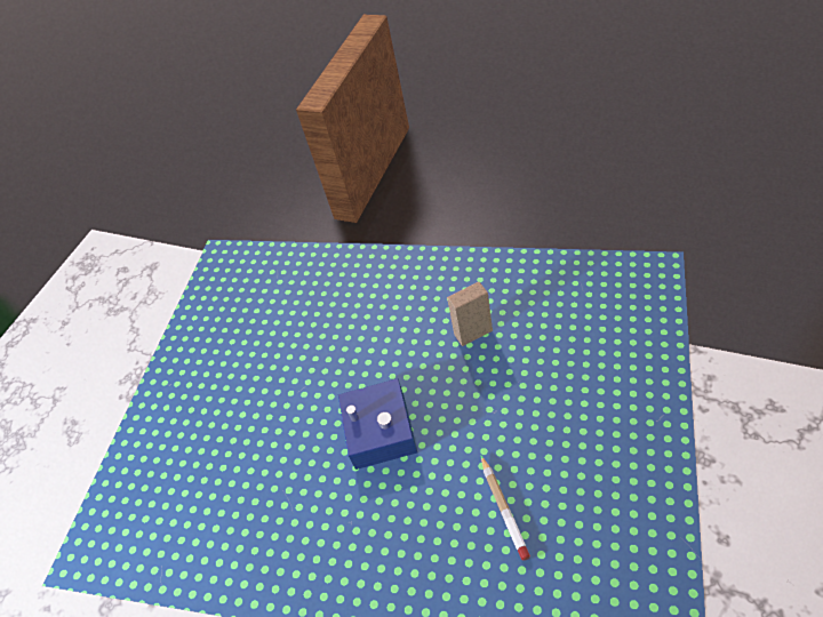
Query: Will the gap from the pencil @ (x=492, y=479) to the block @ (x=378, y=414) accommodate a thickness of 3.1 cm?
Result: Yes
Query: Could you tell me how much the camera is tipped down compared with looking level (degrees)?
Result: 51°
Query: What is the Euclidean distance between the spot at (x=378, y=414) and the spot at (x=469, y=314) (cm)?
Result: 12.4 cm
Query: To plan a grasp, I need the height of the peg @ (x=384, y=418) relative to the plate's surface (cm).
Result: 0.8 cm
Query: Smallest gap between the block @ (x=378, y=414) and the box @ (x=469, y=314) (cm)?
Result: 7.4 cm
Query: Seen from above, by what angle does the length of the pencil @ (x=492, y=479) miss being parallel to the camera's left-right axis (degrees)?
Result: 72°
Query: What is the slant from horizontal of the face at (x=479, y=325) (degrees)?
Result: 90°
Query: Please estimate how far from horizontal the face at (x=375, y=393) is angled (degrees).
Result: 0°
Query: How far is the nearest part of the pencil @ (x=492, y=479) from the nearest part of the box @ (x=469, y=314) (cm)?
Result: 11.8 cm
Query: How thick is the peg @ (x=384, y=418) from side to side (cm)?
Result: 1.2 cm
